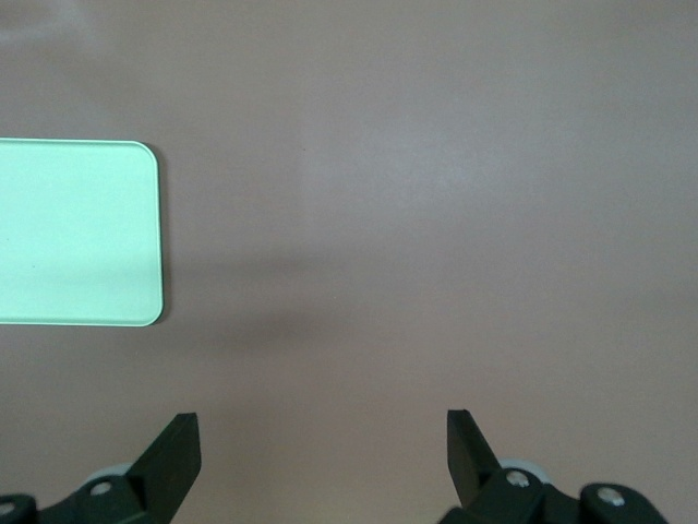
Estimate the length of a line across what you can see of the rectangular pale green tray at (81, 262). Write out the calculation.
Actual span ~ 26.5 cm
Edges: (81, 141), (81, 323)
Span in pixels = 323 - 141 = 182 px
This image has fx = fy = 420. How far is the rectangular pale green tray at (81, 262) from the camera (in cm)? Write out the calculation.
Distance = focal length * actual span / span in pixels = 420 * 26.5 / 182 = 61.2 cm
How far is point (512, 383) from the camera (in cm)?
63.8
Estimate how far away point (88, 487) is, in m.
0.104
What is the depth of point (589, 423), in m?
0.646
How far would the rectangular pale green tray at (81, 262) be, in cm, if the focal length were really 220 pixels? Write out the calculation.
Distance = focal length * actual span / span in pixels = 220 * 26.5 / 182 = 32.0 cm
